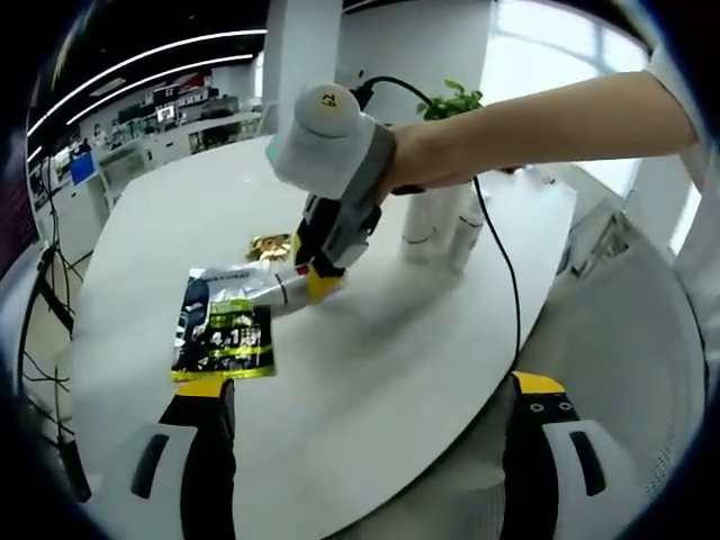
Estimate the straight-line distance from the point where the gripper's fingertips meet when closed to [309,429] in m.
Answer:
0.101

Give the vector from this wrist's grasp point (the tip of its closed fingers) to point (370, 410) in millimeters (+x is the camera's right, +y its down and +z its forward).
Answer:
(7, 71, 58)

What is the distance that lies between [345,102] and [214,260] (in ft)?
0.954

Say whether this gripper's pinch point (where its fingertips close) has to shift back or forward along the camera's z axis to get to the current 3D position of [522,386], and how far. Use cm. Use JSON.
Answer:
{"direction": "back", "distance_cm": 4.4}

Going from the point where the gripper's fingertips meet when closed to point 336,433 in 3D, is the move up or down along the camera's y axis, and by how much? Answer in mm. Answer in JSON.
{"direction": "down", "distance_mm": 85}

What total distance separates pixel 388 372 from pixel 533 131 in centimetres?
23.5

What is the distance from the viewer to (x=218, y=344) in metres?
0.204

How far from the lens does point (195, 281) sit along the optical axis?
0.849ft

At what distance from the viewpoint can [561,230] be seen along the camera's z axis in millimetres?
534

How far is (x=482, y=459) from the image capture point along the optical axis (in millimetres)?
151

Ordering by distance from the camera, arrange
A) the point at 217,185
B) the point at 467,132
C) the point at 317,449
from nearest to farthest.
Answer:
the point at 467,132
the point at 317,449
the point at 217,185

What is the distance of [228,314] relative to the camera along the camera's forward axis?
9.17 inches

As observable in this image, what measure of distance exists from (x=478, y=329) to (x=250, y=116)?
8.888ft

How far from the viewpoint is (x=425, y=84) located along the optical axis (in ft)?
6.817

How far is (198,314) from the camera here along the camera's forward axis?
0.736ft

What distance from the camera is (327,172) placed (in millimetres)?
140

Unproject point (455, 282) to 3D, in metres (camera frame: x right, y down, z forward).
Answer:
(0.123, 0.017, 0.312)

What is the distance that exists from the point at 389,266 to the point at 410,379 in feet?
0.529

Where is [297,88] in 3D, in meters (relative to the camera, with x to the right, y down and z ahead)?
(-0.796, -2.133, 2.124)

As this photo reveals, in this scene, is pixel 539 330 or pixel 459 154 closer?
pixel 459 154

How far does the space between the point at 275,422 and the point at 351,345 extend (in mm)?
107

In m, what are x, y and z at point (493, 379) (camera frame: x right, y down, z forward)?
(0.135, 0.116, 0.208)

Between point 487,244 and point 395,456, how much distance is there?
0.374 m

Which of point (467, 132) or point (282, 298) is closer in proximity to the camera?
point (467, 132)

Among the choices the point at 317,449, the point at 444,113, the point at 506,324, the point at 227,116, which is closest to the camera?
the point at 317,449

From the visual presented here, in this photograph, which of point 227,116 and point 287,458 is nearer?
point 287,458

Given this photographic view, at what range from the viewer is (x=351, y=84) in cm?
271.1
